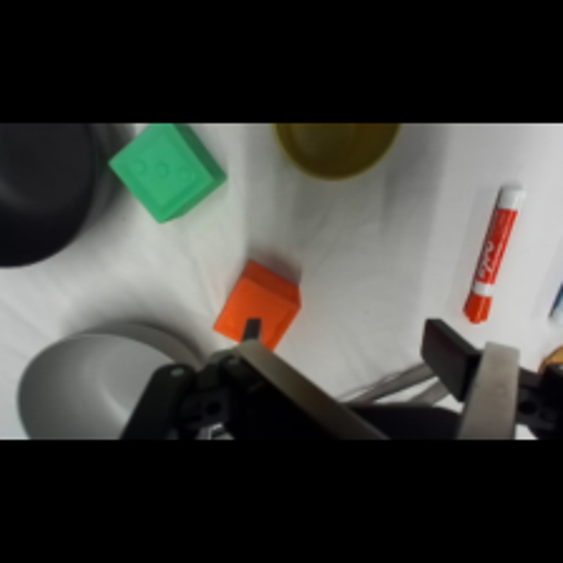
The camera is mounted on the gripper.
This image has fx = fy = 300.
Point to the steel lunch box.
not in frame

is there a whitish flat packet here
no

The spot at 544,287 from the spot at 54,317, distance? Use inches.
~19.1 inches

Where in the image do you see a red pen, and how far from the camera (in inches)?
491,252, 10.7 inches

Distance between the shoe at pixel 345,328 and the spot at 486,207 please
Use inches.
no shoe in view

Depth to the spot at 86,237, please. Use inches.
~11.3 inches

